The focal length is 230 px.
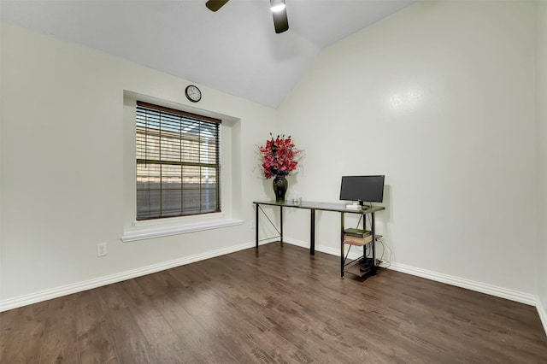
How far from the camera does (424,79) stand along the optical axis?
2523 millimetres

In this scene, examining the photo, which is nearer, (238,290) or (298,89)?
(238,290)

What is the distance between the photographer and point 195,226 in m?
3.16

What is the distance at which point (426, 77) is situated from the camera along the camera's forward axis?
2504 mm

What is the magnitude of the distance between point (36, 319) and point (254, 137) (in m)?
3.08

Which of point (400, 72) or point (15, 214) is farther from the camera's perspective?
point (400, 72)

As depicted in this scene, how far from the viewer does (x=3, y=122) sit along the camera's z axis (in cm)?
191

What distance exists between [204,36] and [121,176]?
1.85m

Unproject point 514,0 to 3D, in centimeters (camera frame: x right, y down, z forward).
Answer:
(211, -160, 202)

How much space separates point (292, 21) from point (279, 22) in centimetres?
91

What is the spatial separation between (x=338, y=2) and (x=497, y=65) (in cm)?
172

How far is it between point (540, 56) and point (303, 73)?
2.61m

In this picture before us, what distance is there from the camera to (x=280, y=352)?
140cm

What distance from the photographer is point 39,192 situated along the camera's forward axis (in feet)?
6.75

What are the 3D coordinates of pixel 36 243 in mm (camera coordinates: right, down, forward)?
(-2101, 549, 2041)

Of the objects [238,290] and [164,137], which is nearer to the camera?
[238,290]

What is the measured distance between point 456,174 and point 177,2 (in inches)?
129

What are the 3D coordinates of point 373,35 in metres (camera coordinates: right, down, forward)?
(1.28, -1.87, 2.94)

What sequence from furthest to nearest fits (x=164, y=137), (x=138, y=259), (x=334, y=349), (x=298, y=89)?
(x=298, y=89)
(x=164, y=137)
(x=138, y=259)
(x=334, y=349)

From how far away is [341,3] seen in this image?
264 cm

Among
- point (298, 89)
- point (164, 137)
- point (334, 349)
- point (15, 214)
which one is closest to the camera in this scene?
point (334, 349)

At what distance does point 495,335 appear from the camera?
1549mm

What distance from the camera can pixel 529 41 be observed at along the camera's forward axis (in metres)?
1.96
